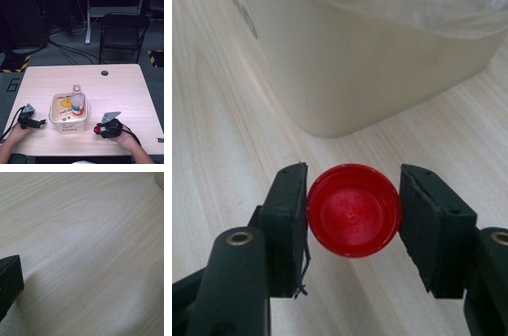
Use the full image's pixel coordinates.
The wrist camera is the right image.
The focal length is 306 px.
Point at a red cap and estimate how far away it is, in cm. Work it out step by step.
Pixel: (353, 210)
Endpoints: (353, 164), (353, 256)
Size in the image = 256 - 164 = 92 px
Actual size ≈ 2.8 cm
Distance from the camera = focal length × actual size / size in the image = 306 × 2.8 / 92 = 9.3 cm
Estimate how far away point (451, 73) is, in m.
0.170
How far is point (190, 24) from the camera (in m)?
0.226
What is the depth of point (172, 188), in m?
0.162
